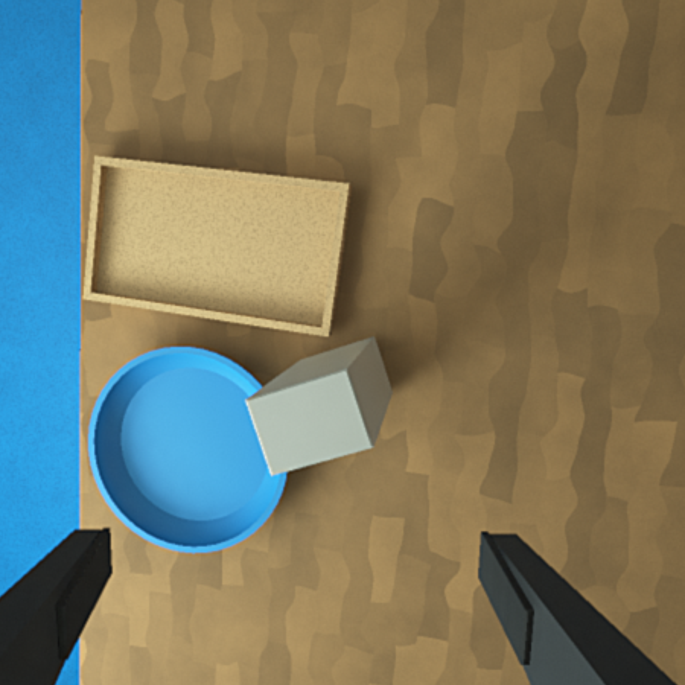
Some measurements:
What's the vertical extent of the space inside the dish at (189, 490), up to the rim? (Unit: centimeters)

1.4

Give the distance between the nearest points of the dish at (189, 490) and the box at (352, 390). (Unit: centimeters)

1.8

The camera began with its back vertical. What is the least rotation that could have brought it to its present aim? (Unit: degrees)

79

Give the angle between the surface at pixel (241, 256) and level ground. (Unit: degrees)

0

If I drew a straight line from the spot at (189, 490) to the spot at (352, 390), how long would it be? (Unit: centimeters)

18.6

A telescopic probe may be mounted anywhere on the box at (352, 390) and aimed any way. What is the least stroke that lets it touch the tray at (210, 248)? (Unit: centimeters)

0.9

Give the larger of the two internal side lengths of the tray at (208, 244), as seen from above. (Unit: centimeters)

14.5

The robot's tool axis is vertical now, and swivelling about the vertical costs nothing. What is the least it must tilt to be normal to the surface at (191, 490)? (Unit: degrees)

0

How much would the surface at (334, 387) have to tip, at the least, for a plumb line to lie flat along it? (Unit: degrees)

90

